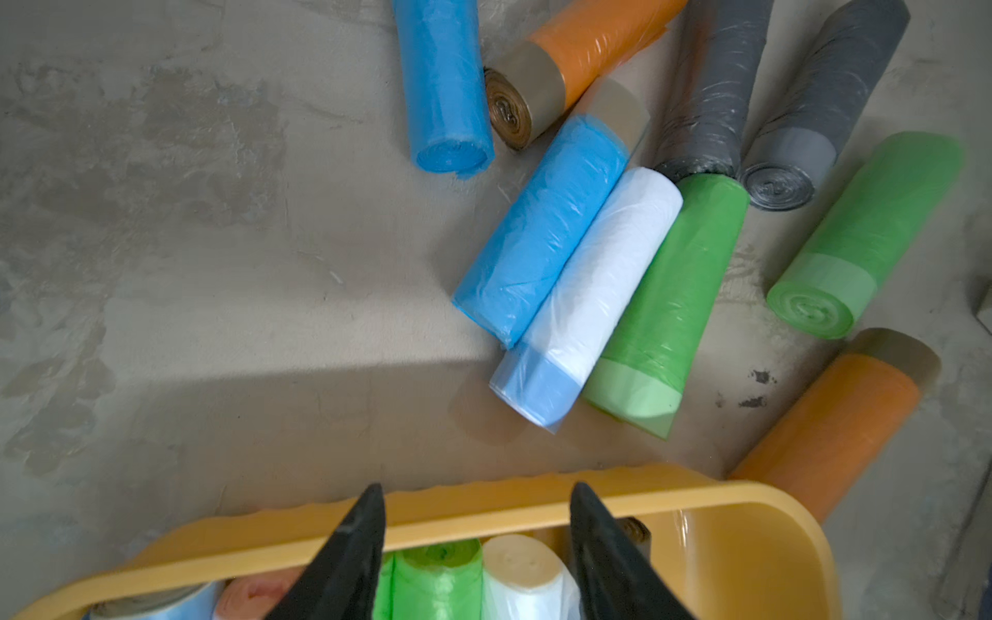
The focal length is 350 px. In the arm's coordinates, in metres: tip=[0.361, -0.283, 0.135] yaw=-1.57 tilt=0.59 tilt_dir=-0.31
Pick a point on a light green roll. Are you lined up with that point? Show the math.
Light green roll: pixel (439, 571)
Going straight down, the gripper lands at: (441, 407)
Gap right in the picture ~ -0.004 m
Gap up in the picture ~ -0.062 m
Picture right, in the arm's axes = (cos(yaw), sin(yaw)) = (cos(-1.57), sin(-1.57)) = (0.001, -1.000)
Picture up, in the arm's axes = (-sin(yaw), cos(yaw)) = (1.000, 0.001)
Move = gap right * picture right + gap up * picture up = -0.004 * (0.001, -1.000) + (-0.062) * (1.000, 0.001) = (-0.062, 0.004) m
Goal = tip + move = (0.361, -0.283) + (-0.062, 0.004) = (0.299, -0.279) m
Distance to move = sqrt((-0.062)**2 + 0.004**2) = 0.062 m
Lined up (within 0.02 m)? 0.062 >= 0.02, so no
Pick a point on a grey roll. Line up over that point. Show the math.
Grey roll: pixel (801, 140)
Going straight down, the gripper lands at: (441, 407)
Gap right in the picture ~ 0.220 m
Gap up in the picture ~ 0.153 m
Picture right, in the arm's axes = (cos(yaw), sin(yaw)) = (cos(-1.57), sin(-1.57)) = (0.001, -1.000)
Picture up, in the arm's axes = (-sin(yaw), cos(yaw)) = (1.000, 0.001)
Move = gap right * picture right + gap up * picture up = 0.220 * (0.001, -1.000) + 0.153 * (1.000, 0.001) = (0.153, -0.220) m
Goal = tip + move = (0.361, -0.283) + (0.153, -0.220) = (0.514, -0.503) m
Distance to move = sqrt(0.153**2 + (-0.220)**2) = 0.268 m
Lined up already (within 0.02 m)? 0.268 >= 0.02, so no
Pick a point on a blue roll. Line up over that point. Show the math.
Blue roll: pixel (449, 130)
Going straight down, the gripper lands at: (441, 407)
Gap right in the picture ~ -0.001 m
Gap up in the picture ~ 0.137 m
Picture right, in the arm's axes = (cos(yaw), sin(yaw)) = (cos(-1.57), sin(-1.57)) = (0.001, -1.000)
Picture up, in the arm's axes = (-sin(yaw), cos(yaw)) = (1.000, 0.001)
Move = gap right * picture right + gap up * picture up = -0.001 * (0.001, -1.000) + 0.137 * (1.000, 0.001) = (0.137, 0.001) m
Goal = tip + move = (0.361, -0.283) + (0.137, 0.001) = (0.498, -0.282) m
Distance to move = sqrt(0.137**2 + 0.001**2) = 0.137 m
Lined up already (within 0.02 m)? 0.137 >= 0.02, so no
